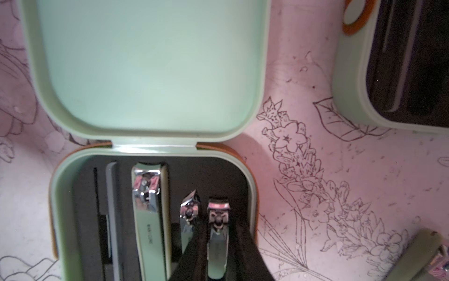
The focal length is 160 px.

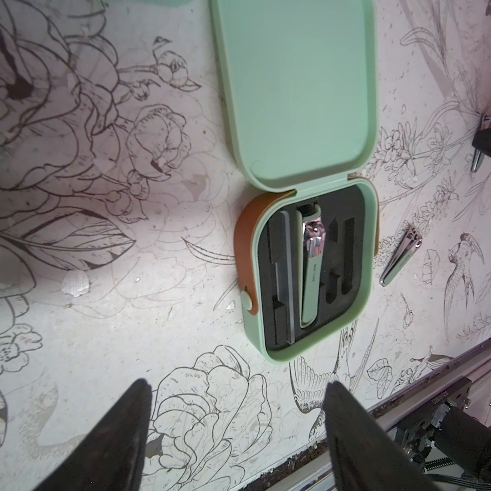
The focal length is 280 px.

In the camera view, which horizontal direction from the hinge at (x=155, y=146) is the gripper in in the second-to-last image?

right

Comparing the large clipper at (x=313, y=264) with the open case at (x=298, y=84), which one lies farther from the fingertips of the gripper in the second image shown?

the open case

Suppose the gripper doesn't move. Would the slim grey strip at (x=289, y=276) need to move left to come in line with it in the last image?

yes

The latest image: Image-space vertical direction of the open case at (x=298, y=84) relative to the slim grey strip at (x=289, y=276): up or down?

up

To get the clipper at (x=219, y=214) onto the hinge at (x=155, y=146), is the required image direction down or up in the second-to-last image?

up

